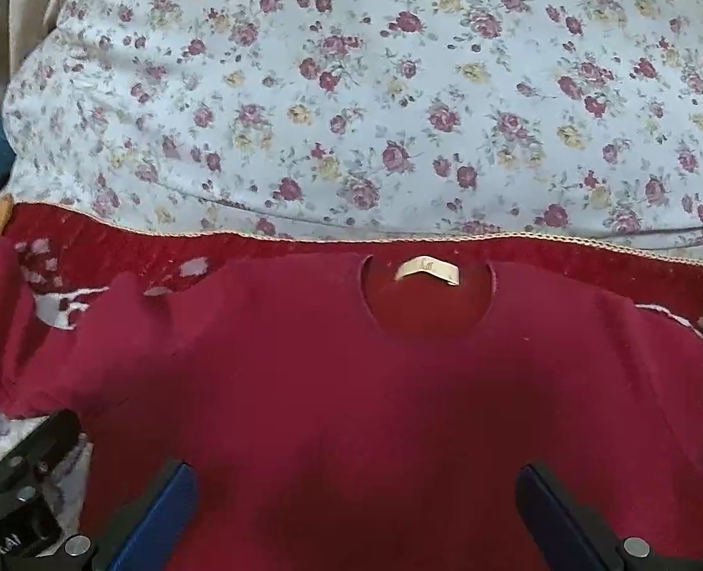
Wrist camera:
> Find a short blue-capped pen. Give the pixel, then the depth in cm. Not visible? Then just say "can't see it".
can't see it
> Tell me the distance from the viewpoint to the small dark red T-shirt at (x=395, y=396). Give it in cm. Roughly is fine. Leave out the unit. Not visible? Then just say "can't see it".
21
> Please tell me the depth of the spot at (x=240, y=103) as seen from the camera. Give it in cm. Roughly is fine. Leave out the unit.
38
